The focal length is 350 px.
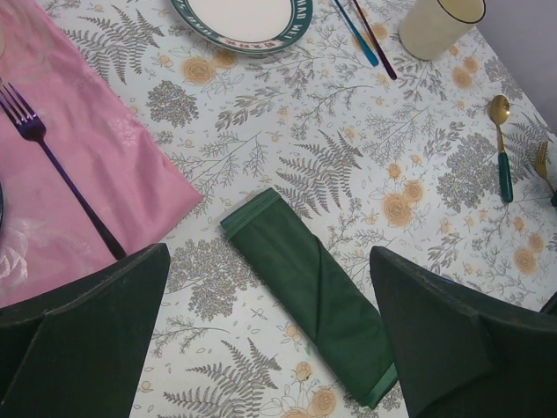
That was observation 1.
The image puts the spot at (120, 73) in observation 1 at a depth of forty centimetres.
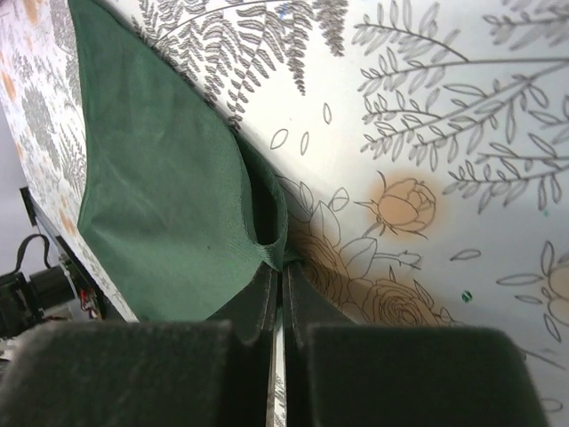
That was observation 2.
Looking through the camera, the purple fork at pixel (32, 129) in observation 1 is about thirty-five centimetres away.
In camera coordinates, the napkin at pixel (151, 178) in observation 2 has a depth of twenty-three centimetres.
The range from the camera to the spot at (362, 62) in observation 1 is fifty-one centimetres.
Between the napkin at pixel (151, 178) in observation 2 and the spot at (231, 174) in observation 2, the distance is nine centimetres.
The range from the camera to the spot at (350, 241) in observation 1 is forty-three centimetres.
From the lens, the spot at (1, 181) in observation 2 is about seventy centimetres away.
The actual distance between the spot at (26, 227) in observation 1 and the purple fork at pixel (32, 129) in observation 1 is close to ten centimetres.
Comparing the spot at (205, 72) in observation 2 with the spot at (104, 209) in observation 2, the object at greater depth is the spot at (104, 209) in observation 2.
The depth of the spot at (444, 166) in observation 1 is fifty-one centimetres.
